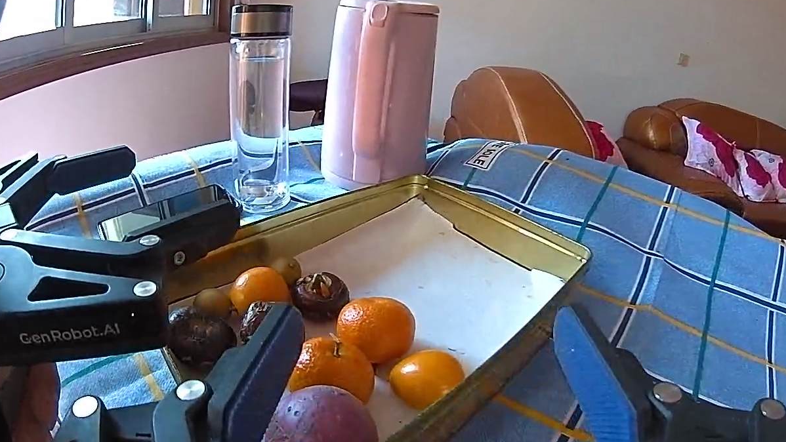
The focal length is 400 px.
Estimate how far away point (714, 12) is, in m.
2.172
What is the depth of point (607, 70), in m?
2.415
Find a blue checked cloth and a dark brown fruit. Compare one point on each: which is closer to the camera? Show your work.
Blue checked cloth: pixel (733, 313), depth ≈ 29.2 cm
Dark brown fruit: pixel (317, 295), depth ≈ 25.8 cm
Comparison: 25.8 < 29.2
Closer to the camera: dark brown fruit
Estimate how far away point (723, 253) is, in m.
0.339
